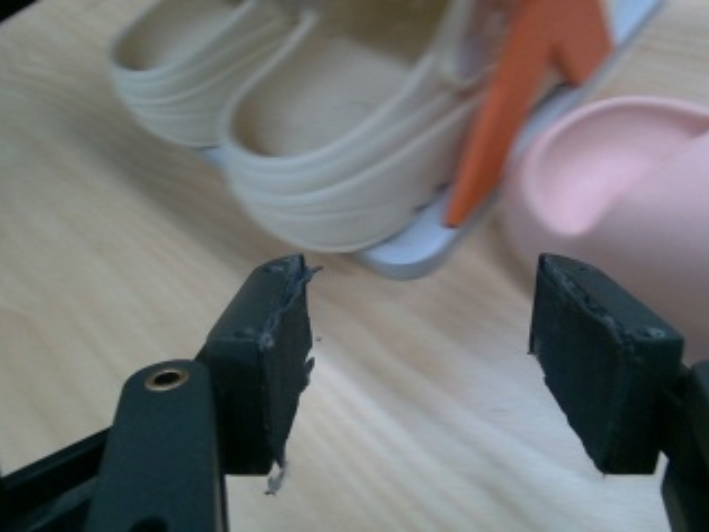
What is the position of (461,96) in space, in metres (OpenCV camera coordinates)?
(0.045, -0.070, 0.196)

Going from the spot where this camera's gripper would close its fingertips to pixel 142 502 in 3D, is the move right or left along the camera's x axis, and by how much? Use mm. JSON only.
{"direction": "left", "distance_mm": 37}

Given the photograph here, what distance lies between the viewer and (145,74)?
24.1cm

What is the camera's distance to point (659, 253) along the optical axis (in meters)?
0.143

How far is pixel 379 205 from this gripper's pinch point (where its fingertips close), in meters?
0.088

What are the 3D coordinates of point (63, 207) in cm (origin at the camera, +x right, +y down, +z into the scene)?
(-17.6, -3.6, 30.1)

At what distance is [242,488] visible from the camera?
185 mm

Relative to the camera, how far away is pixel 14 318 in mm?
261

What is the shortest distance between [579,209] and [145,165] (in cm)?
25.2

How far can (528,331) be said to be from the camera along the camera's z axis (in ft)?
0.624

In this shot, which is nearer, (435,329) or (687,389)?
(687,389)

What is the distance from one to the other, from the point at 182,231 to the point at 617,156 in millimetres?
216

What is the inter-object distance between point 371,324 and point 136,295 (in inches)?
4.90

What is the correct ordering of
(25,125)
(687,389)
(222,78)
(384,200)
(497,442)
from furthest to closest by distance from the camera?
(25,125)
(222,78)
(384,200)
(497,442)
(687,389)

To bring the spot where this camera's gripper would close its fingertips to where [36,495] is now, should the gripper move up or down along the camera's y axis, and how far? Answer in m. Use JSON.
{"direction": "down", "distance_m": 0.023}

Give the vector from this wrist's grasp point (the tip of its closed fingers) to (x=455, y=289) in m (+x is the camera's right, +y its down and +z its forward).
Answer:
(0.029, 0.004, 0.096)

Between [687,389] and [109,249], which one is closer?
[687,389]

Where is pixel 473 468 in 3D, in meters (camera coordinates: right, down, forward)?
(0.042, 0.072, 0.168)

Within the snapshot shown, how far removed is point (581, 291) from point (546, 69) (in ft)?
0.552

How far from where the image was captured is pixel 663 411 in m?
0.069

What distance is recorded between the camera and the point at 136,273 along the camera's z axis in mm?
258

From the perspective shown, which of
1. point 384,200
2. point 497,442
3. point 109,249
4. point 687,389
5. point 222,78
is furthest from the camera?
point 109,249

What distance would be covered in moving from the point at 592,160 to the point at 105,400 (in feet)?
0.771

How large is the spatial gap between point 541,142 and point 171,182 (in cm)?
20.9

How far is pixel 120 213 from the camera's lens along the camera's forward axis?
286mm

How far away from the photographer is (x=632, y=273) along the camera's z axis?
5.96 inches

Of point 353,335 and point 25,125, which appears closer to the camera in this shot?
point 353,335
